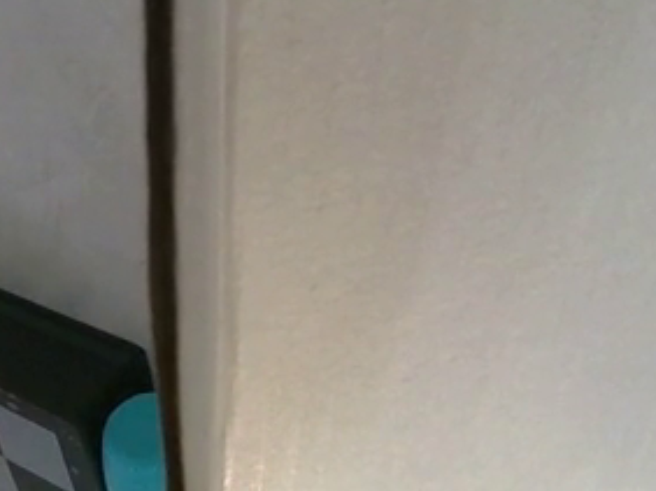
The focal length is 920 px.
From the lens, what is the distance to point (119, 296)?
339 millimetres

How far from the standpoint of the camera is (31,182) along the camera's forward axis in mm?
323

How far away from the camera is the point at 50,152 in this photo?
307mm

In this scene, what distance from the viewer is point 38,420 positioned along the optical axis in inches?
13.42

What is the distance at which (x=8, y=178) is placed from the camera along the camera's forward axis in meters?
0.33

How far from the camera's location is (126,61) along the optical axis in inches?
10.35
